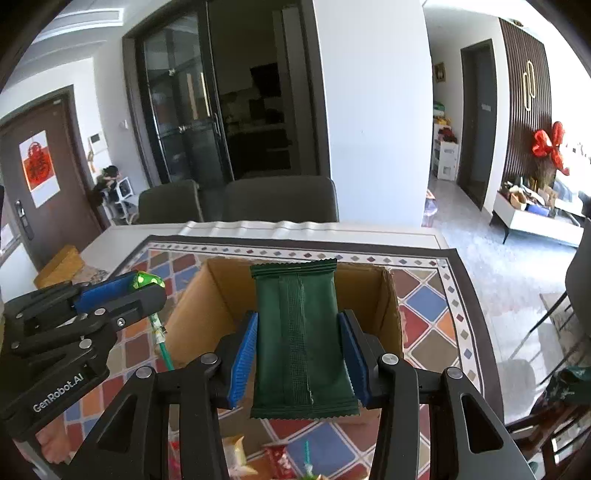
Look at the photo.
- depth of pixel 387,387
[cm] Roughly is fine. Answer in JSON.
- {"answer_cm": 6}
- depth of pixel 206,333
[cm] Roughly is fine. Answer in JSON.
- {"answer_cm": 28}
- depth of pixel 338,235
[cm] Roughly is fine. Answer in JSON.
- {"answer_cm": 58}
